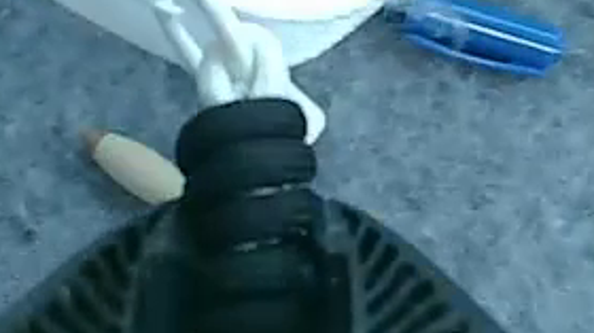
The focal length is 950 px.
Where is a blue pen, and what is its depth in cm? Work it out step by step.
Pixel: (459, 28)
Edges: (464, 60), (482, 3)
Apparent size = √((482 − 464)² + (60 − 3)²) = 60 px
Physical size ≈ 1.5 cm
Distance = focal length × physical size ÷ apparent size = 950 × 1.5 ÷ 60 = 23.8 cm
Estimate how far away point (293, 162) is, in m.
0.120
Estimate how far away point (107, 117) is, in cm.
23.6
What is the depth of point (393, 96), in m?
0.240
